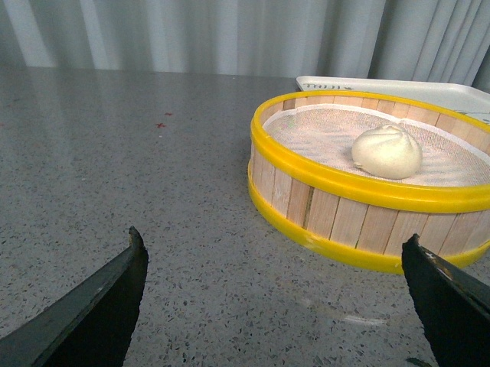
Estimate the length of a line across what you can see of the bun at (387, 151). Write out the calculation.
Physical size ≈ 5.7 cm
Edges: (358, 137), (420, 167)
Apparent size = √((420 - 358)² + (167 - 137)²) = 69 px
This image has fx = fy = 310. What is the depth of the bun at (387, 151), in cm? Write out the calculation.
Depth = focal length · physical size / apparent size = 310 · 5.7 / 69 = 25.6 cm
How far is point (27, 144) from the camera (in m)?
0.350
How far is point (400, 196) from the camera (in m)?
0.176
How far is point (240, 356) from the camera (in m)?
0.154
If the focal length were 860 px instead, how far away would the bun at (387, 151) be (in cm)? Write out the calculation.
Depth = focal length · physical size / apparent size = 860 · 5.7 / 69 = 71.0 cm
